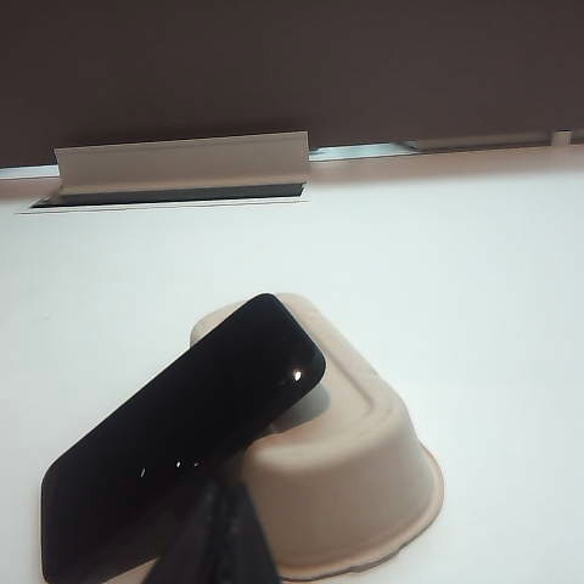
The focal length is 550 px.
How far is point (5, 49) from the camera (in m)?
0.76
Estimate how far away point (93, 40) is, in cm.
73.4
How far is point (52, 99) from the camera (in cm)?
79.6
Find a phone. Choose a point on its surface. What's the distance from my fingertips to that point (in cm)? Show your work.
Where the fingertips would meet: at (227, 505), depth ≈ 9.6 cm
Phone: at (117, 493), depth ≈ 25.9 cm
Ahead = object depth − fingertip depth = 25.9 − 9.6 = 16.3 cm
Right of the fingertips ≈ -6.7 cm
Down from the fingertips ≈ 5.8 cm
Total distance = √(ahead² + right² + down²) = √(16.3² + (-6.7)² + 5.8²) = 18.6 cm
